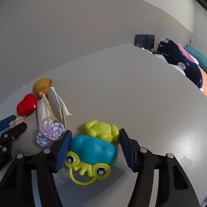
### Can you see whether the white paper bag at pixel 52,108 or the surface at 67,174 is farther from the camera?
the white paper bag at pixel 52,108

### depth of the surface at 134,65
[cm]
approx. 22.8 centimetres

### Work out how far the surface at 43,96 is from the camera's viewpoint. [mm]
approx. 142 millimetres

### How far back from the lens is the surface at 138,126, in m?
approx. 0.133 metres

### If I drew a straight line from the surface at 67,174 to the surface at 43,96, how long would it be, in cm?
approx. 12.6 centimetres

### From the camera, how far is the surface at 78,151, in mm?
approx. 87 millimetres

